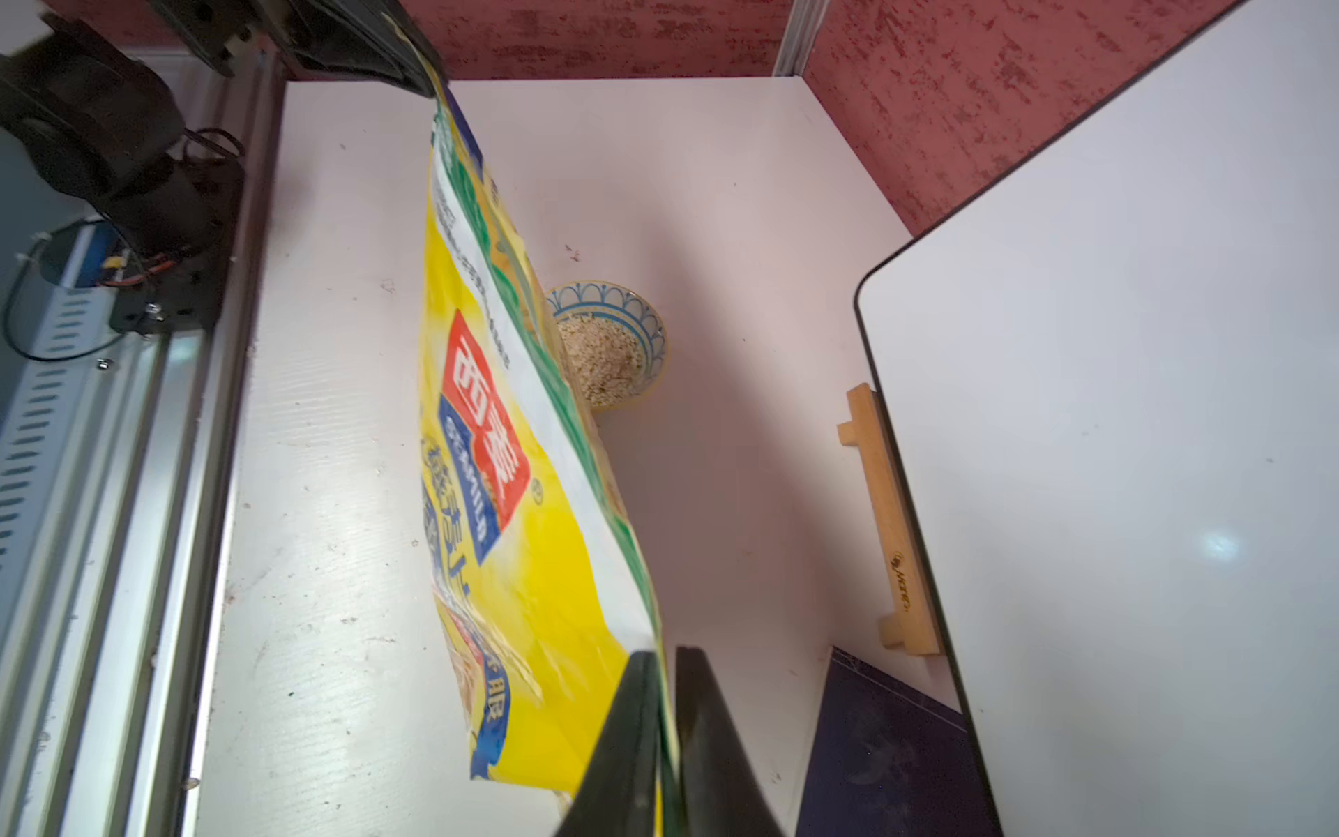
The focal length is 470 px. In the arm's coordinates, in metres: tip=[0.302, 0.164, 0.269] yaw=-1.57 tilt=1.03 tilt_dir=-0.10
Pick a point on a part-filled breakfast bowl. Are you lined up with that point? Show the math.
Part-filled breakfast bowl: at (611, 326)
Spot straight below the gripper: (664, 677)
Error right in the picture ≈ -0.013 m
Error up in the picture ≈ 0.268 m
Picture right, in the arm's axes = (cos(yaw), sin(yaw)) = (cos(-1.57), sin(-1.57)) = (0.001, -1.000)
Picture up, in the arm's axes = (-sin(yaw), cos(yaw)) = (1.000, 0.001)
Move = error right * picture right + error up * picture up = -0.013 * (0.001, -1.000) + 0.268 * (1.000, 0.001) = (0.268, 0.013) m
Target = tip + move = (0.302, 0.164) + (0.268, 0.013) = (0.570, 0.177) m
Distance to move = sqrt(0.268^2 + 0.013^2) = 0.268 m
Lined up (within 0.02 m)? 0.268 >= 0.02, so no
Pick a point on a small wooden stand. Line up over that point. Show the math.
Small wooden stand: at (909, 629)
Spot straight below the gripper: (664, 677)
Error right in the picture ≈ 0.199 m
Error up in the picture ≈ 0.044 m
Picture right, in the arm's axes = (cos(yaw), sin(yaw)) = (cos(-1.57), sin(-1.57)) = (0.001, -1.000)
Picture up, in the arm's axes = (-sin(yaw), cos(yaw)) = (1.000, 0.001)
Move = error right * picture right + error up * picture up = 0.199 * (0.001, -1.000) + 0.044 * (1.000, 0.001) = (0.044, -0.199) m
Target = tip + move = (0.302, 0.164) + (0.044, -0.199) = (0.346, -0.035) m
Distance to move = sqrt(0.044^2 + (-0.199)^2) = 0.204 m
Lined up before the move (within 0.02 m)? 0.204 >= 0.02, so no
